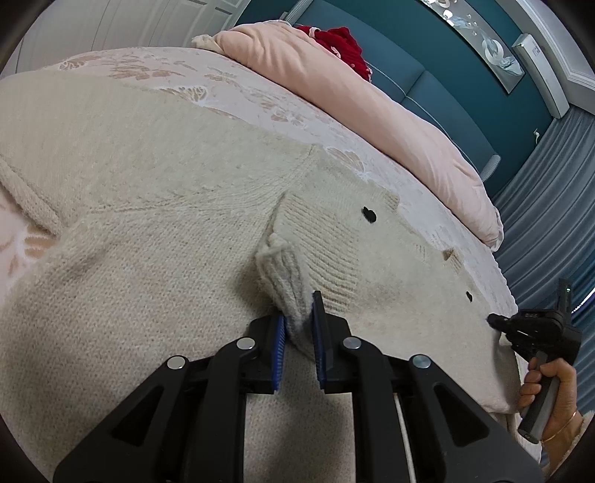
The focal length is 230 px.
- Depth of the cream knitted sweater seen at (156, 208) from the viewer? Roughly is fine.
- About 0.10 meters from the camera.
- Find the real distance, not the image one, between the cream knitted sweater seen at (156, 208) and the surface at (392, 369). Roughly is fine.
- That's roughly 0.13 meters.
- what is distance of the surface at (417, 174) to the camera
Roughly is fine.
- The surface at (417, 174) sits about 0.72 meters away.
